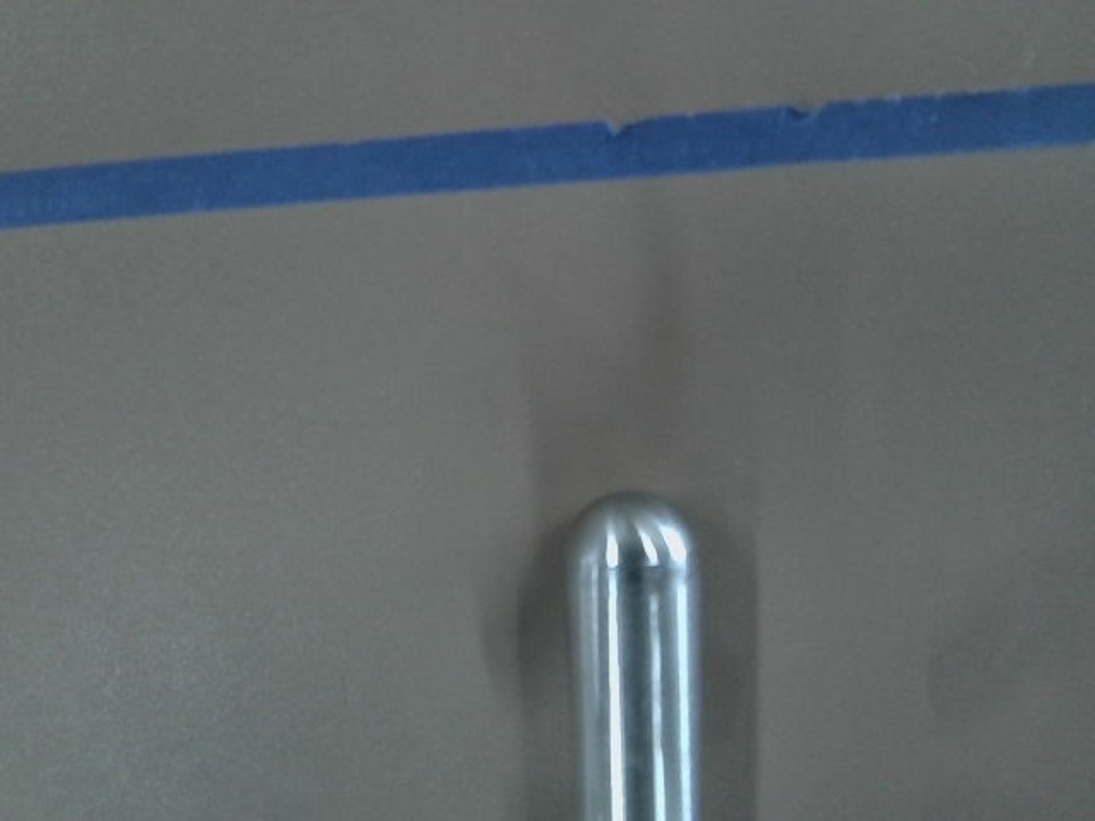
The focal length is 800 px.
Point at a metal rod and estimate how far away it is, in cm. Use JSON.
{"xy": [633, 551], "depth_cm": 14.2}
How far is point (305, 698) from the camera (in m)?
0.168
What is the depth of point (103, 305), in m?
0.148
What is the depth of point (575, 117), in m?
0.137
